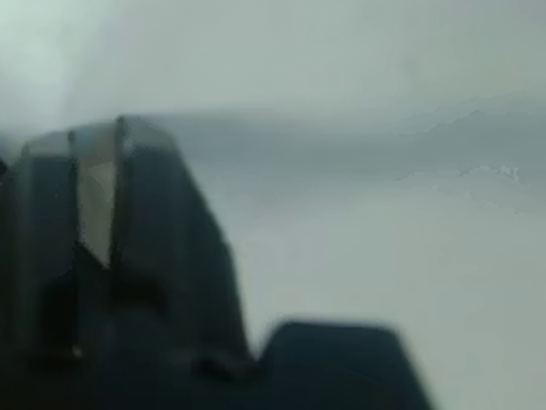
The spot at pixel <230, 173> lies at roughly twelve centimetres from the camera.
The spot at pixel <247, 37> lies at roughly eleven centimetres from the camera.
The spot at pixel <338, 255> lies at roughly thirteen centimetres from the camera.
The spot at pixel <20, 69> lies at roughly eleven centimetres from the camera.
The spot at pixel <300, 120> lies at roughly twelve centimetres from the camera.
